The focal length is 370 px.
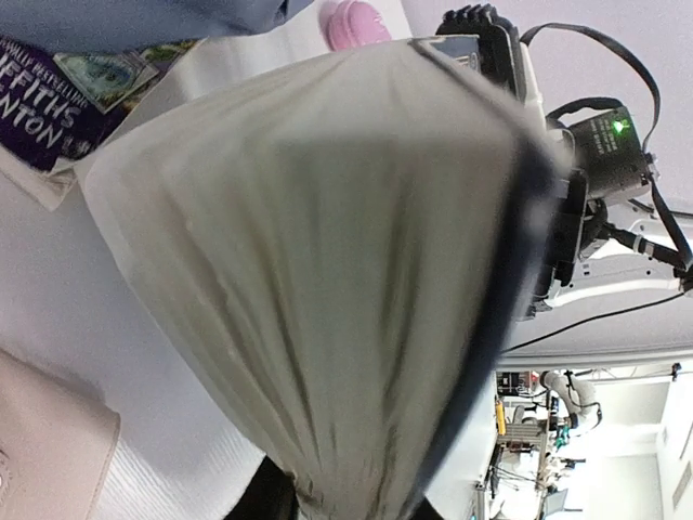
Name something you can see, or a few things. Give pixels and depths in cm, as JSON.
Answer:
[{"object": "purple paperback", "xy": [49, 114], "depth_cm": 11.0}]

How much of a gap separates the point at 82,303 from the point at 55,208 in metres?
0.045

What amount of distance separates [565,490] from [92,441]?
291.6 cm

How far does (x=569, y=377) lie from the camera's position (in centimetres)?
171.1

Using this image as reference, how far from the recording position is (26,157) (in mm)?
101

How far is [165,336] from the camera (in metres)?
0.176

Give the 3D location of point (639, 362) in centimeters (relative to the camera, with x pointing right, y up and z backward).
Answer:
(61.6, -22.3, -55.3)

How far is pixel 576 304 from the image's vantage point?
0.615m

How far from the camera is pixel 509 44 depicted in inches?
5.01

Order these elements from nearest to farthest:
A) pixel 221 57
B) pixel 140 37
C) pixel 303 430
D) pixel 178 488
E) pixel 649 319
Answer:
1. pixel 303 430
2. pixel 140 37
3. pixel 178 488
4. pixel 221 57
5. pixel 649 319

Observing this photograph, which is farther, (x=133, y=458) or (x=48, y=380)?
(x=133, y=458)

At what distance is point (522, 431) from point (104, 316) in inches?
129.88

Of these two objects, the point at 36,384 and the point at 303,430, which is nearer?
the point at 303,430

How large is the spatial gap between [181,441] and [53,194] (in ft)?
0.468

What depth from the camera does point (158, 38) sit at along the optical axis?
0.148 m

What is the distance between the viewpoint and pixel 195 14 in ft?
0.487

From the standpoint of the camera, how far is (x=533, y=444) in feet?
8.071

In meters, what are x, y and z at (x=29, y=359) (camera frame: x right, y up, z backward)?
(-0.131, -0.045, -0.114)
